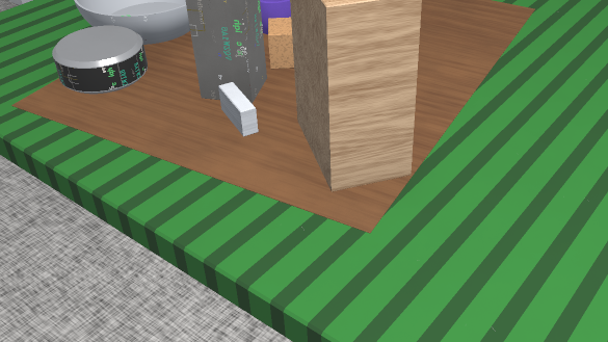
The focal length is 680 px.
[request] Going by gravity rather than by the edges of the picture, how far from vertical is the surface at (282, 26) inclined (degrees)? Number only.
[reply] 90
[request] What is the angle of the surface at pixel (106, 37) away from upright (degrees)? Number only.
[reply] 90
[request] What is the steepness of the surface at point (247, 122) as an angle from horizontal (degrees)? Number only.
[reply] 89
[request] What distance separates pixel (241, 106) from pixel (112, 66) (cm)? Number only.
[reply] 14.7
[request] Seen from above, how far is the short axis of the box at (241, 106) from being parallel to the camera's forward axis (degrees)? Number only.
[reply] 63
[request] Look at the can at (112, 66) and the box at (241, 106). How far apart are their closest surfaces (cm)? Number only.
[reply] 10.2
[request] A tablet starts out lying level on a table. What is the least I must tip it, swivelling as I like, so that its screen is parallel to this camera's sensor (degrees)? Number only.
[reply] 52
